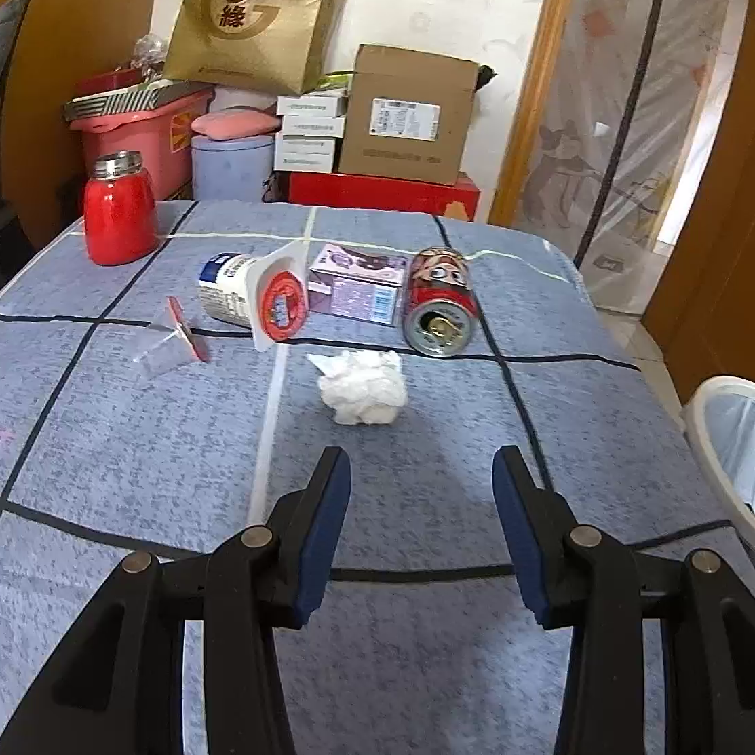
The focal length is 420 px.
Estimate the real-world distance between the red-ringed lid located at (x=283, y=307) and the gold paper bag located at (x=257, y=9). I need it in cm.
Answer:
62.2 centimetres.
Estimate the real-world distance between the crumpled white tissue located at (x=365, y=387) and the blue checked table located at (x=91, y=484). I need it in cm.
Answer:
16.2 centimetres.
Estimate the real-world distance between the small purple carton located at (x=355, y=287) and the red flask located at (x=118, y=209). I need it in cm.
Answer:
24.9 centimetres.
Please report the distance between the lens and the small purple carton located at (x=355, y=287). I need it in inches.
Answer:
11.8 inches.
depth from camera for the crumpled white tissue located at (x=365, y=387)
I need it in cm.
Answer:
21.8 centimetres.
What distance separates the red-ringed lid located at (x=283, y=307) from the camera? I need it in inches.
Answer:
10.7 inches.
